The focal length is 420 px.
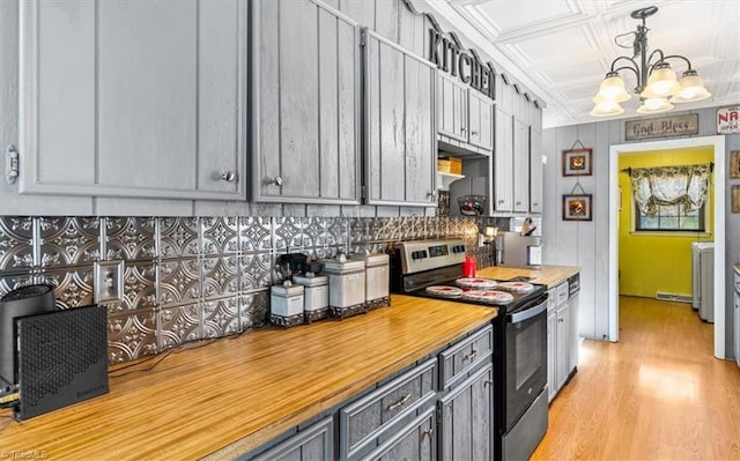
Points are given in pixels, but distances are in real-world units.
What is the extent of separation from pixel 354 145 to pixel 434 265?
1.15 metres

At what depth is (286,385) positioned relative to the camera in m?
1.14

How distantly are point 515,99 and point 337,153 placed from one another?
2.35m

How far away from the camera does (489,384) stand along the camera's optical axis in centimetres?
202

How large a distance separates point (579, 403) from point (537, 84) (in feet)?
8.58

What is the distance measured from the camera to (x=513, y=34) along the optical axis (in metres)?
2.65

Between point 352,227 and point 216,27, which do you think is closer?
point 216,27

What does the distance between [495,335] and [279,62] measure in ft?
5.15

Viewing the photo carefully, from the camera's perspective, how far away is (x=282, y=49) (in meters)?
1.43

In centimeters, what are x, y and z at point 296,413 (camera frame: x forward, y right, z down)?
(101, -18, 44)

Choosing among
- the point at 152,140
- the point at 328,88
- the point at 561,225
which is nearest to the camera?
the point at 152,140

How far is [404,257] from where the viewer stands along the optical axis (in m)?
2.38

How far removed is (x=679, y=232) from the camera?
6.70m

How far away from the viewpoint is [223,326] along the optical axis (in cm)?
158

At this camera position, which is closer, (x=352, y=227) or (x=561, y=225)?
(x=352, y=227)

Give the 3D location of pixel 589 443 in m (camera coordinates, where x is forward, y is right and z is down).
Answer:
(2.60, 1.35, 1.32)

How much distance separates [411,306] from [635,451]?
171 centimetres

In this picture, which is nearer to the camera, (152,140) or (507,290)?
(152,140)

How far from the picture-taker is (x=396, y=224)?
8.44ft

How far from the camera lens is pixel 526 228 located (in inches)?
144

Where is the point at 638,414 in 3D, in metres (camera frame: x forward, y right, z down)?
(2.95, 1.89, 1.29)

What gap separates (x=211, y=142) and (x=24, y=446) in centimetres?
82

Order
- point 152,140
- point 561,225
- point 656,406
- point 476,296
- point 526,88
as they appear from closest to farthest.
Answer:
point 152,140 < point 476,296 < point 656,406 < point 526,88 < point 561,225
